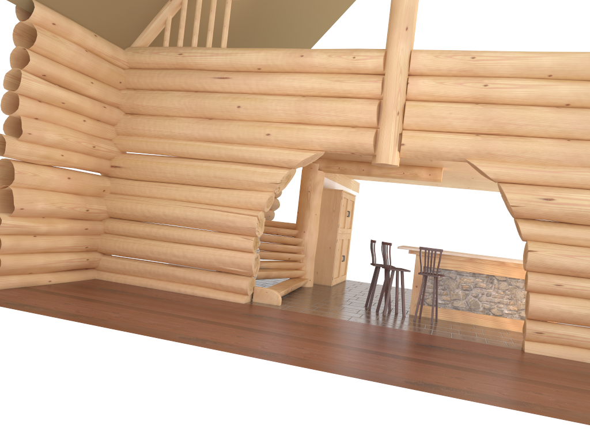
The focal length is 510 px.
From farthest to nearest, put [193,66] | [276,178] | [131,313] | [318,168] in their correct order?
1. [318,168]
2. [193,66]
3. [276,178]
4. [131,313]

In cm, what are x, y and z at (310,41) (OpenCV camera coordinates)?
(46, -518, 1470)

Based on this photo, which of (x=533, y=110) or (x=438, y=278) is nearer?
(x=533, y=110)

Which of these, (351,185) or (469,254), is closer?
(469,254)

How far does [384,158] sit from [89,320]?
4.91m

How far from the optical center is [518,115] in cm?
768

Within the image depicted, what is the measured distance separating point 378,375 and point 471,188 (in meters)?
10.9

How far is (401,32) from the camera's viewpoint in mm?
8143

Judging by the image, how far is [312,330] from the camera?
733 centimetres

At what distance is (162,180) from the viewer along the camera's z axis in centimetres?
958

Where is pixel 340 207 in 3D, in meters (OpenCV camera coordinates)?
(1.12, -0.35, 12.68)

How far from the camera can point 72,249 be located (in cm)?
908

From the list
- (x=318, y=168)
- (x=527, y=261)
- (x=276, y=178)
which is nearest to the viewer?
(x=527, y=261)

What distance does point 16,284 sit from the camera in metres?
7.95

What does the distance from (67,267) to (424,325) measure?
6279 millimetres

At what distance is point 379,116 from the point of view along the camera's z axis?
8.43 m

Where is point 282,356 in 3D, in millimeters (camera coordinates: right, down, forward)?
(-140, 1520, 5775)

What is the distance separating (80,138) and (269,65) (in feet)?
11.5

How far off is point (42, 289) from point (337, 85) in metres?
5.79

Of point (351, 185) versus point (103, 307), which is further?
point (351, 185)

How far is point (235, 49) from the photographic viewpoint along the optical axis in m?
9.14

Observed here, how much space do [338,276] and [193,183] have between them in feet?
18.0

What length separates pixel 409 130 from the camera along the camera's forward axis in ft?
27.1
